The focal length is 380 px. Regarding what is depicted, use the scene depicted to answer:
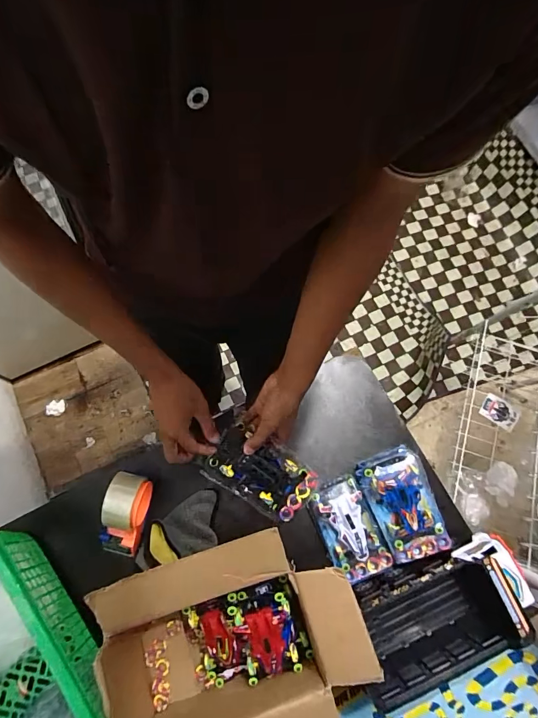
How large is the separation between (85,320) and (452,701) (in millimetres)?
797

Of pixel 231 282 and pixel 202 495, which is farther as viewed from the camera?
pixel 202 495

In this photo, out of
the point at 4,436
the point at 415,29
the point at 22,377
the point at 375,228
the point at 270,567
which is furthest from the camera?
the point at 22,377

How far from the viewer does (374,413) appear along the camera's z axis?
2.479 feet

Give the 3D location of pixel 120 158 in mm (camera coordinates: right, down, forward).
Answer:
(-93, -122, 247)

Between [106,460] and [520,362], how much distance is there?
165.6 cm

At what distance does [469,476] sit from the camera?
1.030 m

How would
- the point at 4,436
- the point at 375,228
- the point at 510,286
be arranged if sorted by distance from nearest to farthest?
the point at 375,228 < the point at 4,436 < the point at 510,286

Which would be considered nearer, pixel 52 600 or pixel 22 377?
pixel 52 600

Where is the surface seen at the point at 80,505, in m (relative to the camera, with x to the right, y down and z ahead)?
(-0.693, 0.540, 1.310)

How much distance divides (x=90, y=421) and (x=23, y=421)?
0.250 meters

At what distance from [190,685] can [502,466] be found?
905 mm

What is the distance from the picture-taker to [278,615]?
0.528m

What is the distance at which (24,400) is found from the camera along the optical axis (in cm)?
143.5

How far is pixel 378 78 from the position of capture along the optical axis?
8.74 inches

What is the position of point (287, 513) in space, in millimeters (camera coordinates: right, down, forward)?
(29, 256, 607)

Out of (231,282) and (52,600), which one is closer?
(231,282)

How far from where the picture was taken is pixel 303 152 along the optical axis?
25.0 centimetres

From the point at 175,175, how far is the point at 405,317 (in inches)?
61.30

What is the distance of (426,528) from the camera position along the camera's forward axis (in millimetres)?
638

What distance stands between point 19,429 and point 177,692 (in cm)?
116.2

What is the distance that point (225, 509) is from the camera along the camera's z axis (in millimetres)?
667

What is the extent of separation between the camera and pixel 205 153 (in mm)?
244
